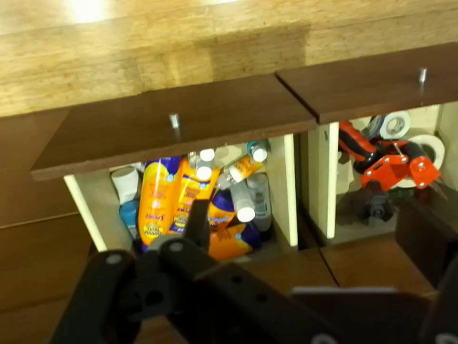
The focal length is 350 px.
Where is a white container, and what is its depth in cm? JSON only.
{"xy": [257, 183], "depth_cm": 63.4}
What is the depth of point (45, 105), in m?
1.30
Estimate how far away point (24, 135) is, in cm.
110.8
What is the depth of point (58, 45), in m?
1.21
